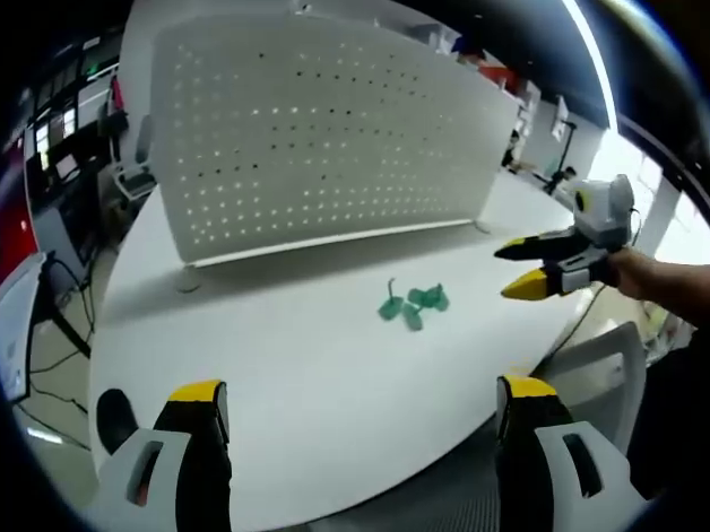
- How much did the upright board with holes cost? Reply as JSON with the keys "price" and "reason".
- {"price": null, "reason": "The photo doesn't show what the board cost, so I can't tell."}
- Give me the range from the camera to the white perforated mounting plate at pixel [322, 129].
- 0.296 m
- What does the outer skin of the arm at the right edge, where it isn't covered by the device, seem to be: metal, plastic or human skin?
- It seems to be human skin, as a person's bare forearm or wrist is holding the device.
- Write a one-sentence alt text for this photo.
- Wide-angle view of a white table with small green objects on it, an upright board full of holes behind them, and yellow-tipped grippers around the edges.
